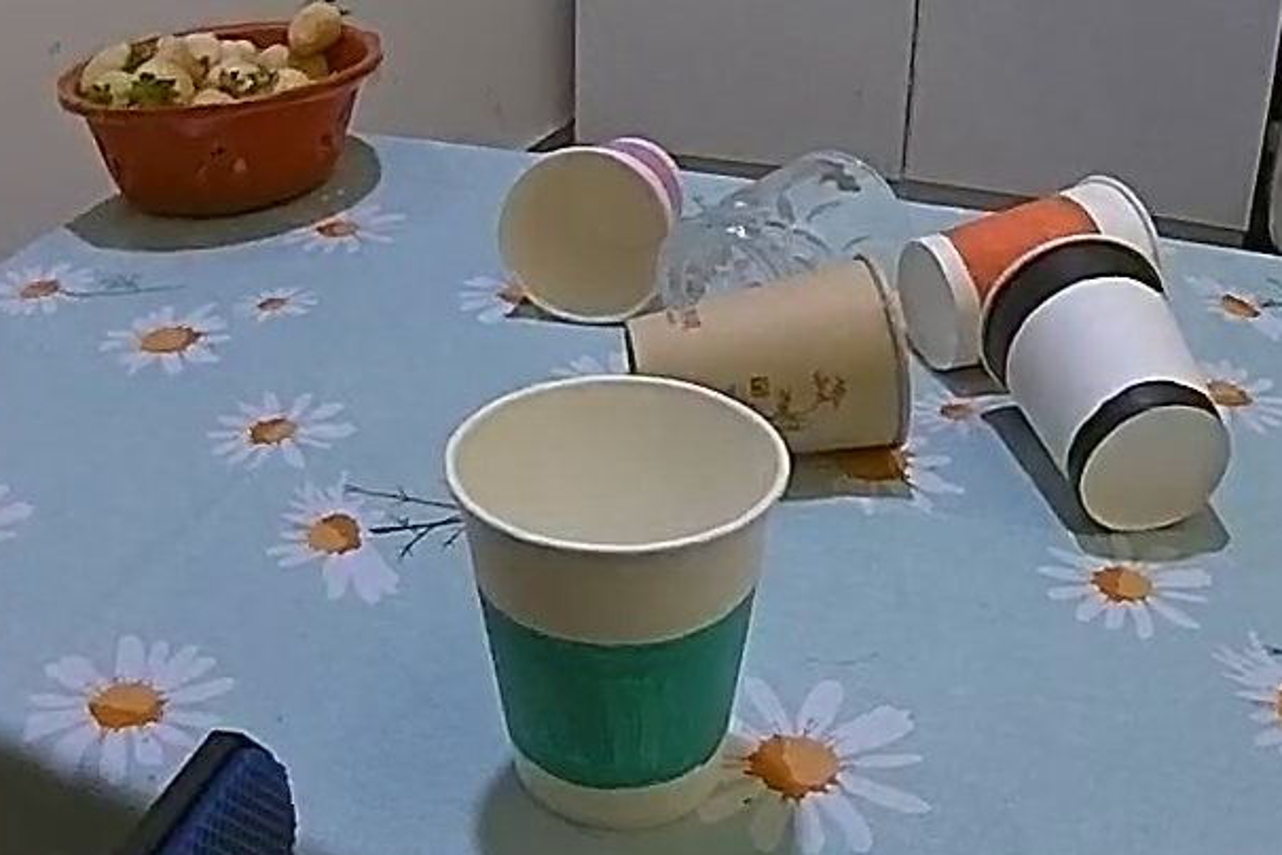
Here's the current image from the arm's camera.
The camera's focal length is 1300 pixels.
**Of the brown paper cup at pixel (813, 346) and the teal-banded paper cup at pixel (612, 506), how many sit further right in the photo than the teal-banded paper cup at pixel (612, 506): none or one?
a) none
b) one**
b

**With y measured downward from the top of the image, whose center has the higher y number, the teal-banded paper cup at pixel (612, 506) or the brown paper cup at pixel (813, 346)?
a) the brown paper cup
b) the teal-banded paper cup**
b

**Were the wrist camera rolled upside down about its lens axis, would the teal-banded paper cup at pixel (612, 506) show up to the left or right of the brown paper cup at pixel (813, 346)?
a) left
b) right**
b

